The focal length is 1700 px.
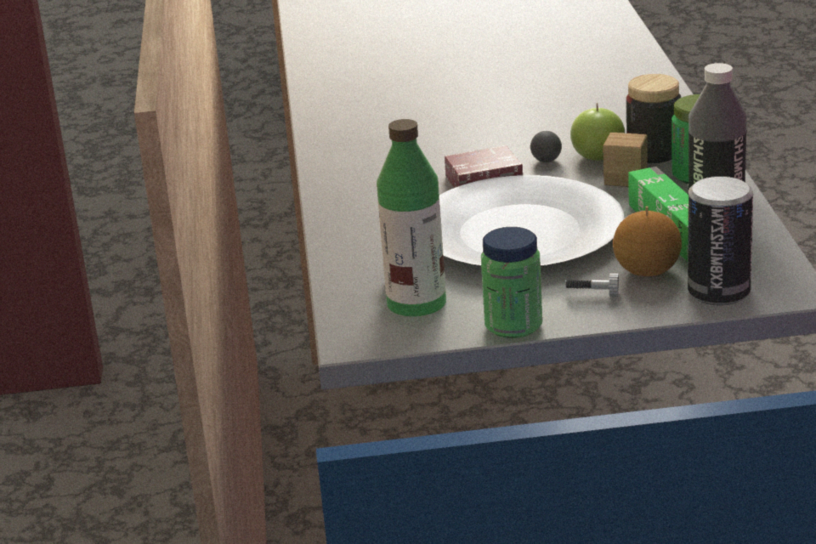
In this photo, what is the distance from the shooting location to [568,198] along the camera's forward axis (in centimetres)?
202.2

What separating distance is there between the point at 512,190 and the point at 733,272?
0.365 metres

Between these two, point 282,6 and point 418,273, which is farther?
point 282,6

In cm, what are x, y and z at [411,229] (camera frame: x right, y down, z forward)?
(0.4, -4.4, 176.7)

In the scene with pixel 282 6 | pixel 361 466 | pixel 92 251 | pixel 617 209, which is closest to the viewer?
pixel 361 466

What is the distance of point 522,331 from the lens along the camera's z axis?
1.749m

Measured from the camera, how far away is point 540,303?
1.754 meters

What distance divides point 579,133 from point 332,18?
707 mm

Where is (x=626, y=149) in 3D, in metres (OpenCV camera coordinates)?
(0.262, -0.147, 2.039)

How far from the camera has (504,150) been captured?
211.4 cm

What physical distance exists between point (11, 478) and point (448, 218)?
5.156 feet

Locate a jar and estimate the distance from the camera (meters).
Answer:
(511, 282), 1.722 meters

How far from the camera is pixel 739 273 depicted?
1772 millimetres

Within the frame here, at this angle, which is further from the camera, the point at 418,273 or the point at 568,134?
the point at 568,134

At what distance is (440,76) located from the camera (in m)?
2.435

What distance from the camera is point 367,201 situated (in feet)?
6.822

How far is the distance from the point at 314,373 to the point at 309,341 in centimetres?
6.8

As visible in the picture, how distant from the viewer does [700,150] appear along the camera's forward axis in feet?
6.254
